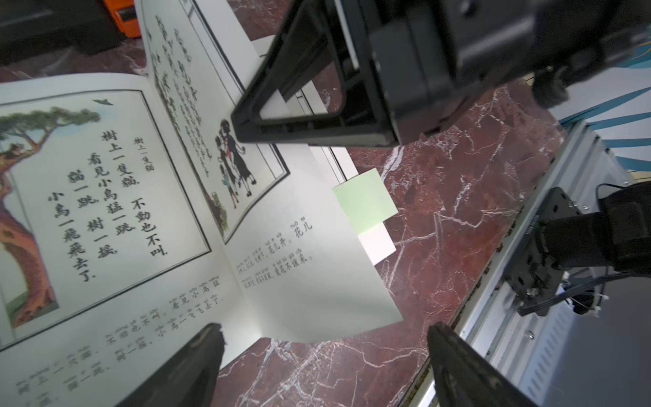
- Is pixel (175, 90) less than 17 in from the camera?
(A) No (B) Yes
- B
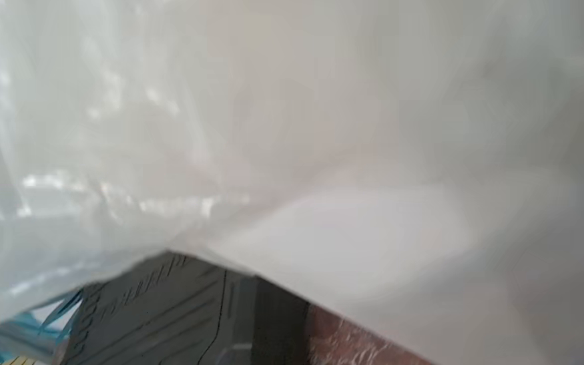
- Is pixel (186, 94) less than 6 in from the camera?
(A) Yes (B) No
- A
